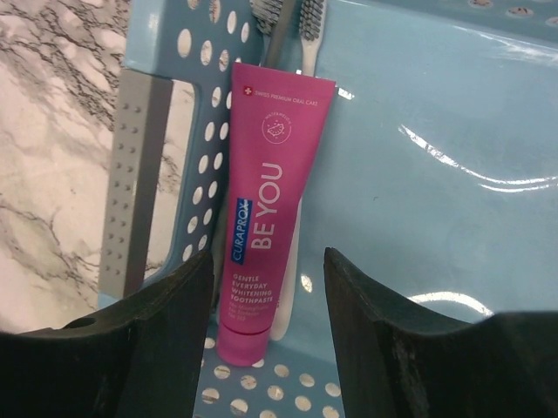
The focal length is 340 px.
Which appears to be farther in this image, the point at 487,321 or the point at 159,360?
the point at 159,360

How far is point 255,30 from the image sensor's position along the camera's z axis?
15.6 centimetres

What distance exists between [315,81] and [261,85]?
2.4 cm

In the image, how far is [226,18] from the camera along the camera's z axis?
12.9 centimetres

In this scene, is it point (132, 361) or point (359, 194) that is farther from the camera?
point (359, 194)

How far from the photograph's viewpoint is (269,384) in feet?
0.56

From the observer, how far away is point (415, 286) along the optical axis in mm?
186

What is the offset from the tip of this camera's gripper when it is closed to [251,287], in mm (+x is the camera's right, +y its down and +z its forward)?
(-9, 18, 19)

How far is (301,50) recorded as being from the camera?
6.52 inches

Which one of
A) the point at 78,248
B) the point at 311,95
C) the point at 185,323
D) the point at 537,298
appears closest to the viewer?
the point at 185,323

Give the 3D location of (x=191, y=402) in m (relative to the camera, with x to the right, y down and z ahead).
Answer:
(-0.029, 0.061, 0.109)

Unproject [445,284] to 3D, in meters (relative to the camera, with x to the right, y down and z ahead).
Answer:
(0.088, 0.039, 0.183)

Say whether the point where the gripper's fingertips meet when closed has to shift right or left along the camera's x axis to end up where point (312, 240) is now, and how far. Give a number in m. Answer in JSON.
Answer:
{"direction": "right", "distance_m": 0.023}

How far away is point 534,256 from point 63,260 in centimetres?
28.3

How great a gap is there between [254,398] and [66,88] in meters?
0.20

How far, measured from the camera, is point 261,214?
6.21 inches

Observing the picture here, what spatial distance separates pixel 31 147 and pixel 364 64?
8.08 inches

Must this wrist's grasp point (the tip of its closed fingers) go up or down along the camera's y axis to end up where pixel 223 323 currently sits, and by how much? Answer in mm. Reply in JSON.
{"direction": "down", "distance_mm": 40}

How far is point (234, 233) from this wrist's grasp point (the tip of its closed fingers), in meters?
0.02

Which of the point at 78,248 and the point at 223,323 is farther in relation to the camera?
the point at 78,248

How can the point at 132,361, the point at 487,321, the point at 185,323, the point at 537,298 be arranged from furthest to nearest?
the point at 537,298
the point at 185,323
the point at 132,361
the point at 487,321

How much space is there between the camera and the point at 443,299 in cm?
18.5

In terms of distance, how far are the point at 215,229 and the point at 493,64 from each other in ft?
0.51

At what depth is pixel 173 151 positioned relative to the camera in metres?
0.20

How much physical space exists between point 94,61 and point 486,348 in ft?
0.73

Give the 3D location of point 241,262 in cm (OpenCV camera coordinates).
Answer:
(-1.9, 2.5, 16.4)

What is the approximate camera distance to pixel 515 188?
165mm
